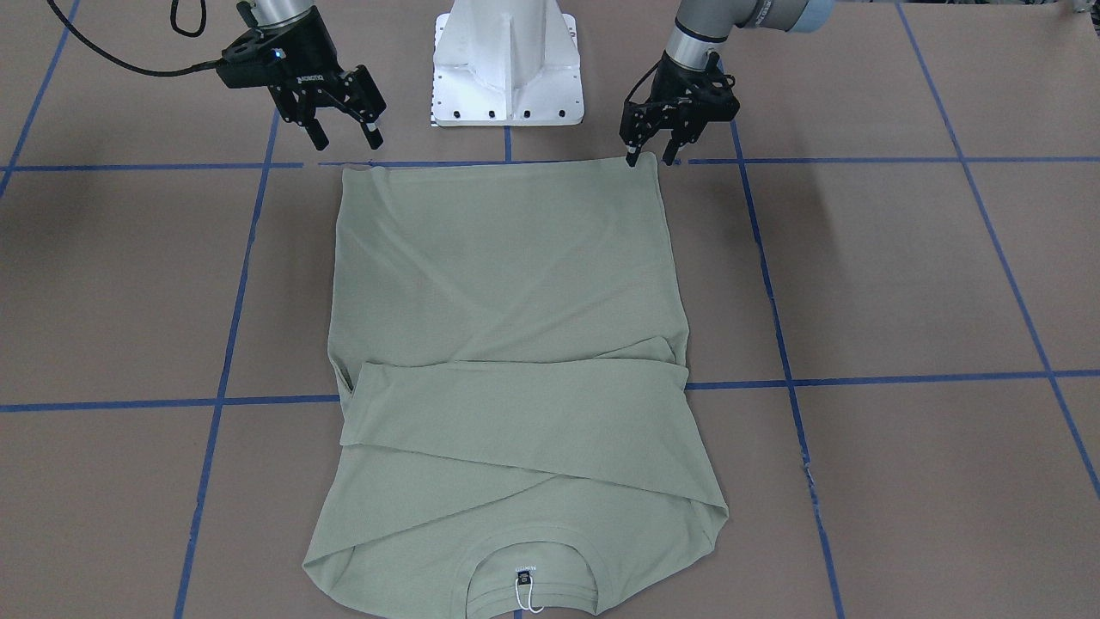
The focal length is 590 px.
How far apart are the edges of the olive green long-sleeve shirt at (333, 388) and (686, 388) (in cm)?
48.4
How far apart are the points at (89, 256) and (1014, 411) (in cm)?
137.6
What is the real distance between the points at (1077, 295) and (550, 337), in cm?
84.5
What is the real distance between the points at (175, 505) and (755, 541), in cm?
74.1
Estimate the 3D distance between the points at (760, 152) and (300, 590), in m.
0.959
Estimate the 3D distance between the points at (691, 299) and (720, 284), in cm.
5.5
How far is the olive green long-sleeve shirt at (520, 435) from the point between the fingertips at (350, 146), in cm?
45.3
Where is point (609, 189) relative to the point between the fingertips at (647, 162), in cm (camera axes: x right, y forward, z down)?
-5.9, 2.0, 3.9
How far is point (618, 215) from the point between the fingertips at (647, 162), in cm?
9.8
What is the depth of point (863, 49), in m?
1.150
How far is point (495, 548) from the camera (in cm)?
74.7
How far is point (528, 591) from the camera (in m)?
0.725
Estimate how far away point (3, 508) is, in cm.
74.1
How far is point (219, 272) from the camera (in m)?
0.888
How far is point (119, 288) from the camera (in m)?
0.875
